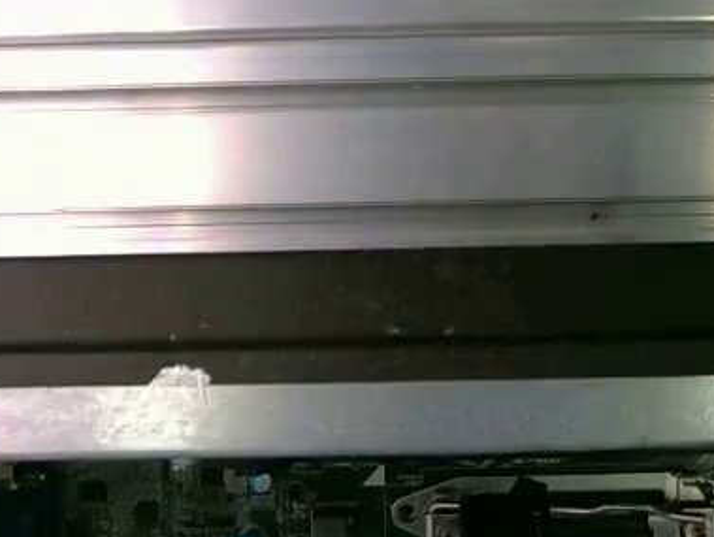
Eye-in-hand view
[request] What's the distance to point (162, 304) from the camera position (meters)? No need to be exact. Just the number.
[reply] 0.07
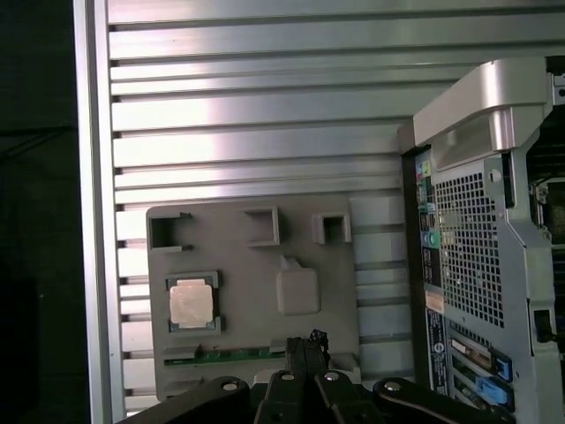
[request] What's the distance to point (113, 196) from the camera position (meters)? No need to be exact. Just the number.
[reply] 0.38
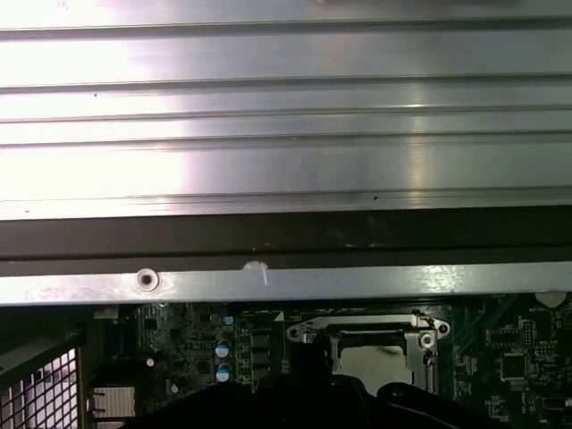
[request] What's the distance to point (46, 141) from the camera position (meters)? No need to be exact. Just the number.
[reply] 0.24
